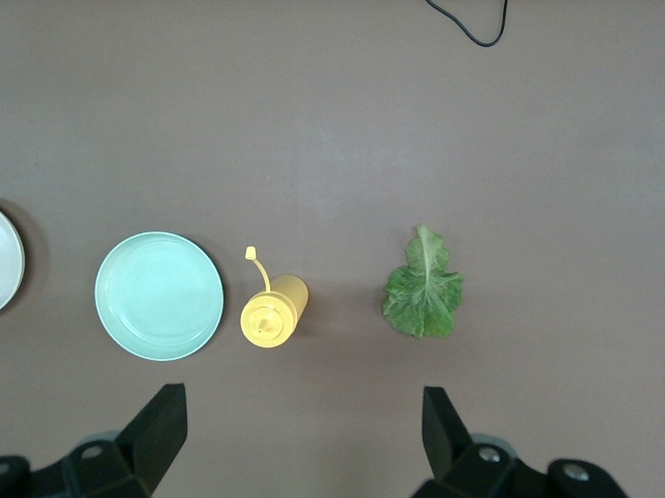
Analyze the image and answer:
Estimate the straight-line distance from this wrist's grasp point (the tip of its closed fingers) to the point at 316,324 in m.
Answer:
0.465

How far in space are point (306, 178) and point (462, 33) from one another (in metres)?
0.311

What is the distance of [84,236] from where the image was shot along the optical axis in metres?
0.627

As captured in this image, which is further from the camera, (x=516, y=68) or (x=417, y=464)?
(x=417, y=464)

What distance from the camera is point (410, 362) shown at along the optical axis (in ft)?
2.049

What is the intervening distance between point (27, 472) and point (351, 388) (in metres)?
0.559

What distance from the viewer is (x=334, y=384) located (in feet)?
2.073

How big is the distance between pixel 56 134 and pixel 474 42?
2.120ft

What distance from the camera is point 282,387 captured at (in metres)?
0.636

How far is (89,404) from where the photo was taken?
2.135 ft

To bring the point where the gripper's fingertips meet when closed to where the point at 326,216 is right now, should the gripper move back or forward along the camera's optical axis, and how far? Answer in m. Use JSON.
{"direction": "forward", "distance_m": 0.446}

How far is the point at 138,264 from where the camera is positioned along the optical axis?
0.617 m

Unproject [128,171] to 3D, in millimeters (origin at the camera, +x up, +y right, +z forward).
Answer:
(122, -319, 616)

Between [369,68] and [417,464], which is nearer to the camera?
[369,68]

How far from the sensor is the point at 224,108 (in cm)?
60.2

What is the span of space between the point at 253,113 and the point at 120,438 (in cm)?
55.5

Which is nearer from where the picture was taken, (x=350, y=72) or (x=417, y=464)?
(x=350, y=72)

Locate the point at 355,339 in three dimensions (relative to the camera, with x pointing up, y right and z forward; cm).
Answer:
(-13.8, 3.2, 62.5)

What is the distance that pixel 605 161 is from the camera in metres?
0.587

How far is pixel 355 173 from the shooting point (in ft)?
1.978

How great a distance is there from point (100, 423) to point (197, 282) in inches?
11.61

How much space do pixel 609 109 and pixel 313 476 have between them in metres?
0.723

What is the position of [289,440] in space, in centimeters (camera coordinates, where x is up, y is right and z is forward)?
(-30.5, -7.3, 64.3)

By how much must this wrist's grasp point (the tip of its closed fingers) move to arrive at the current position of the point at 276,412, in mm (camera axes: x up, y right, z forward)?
(-199, -82, 476)

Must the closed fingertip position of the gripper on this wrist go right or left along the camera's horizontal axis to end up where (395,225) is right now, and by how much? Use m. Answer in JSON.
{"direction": "right", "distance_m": 0.102}
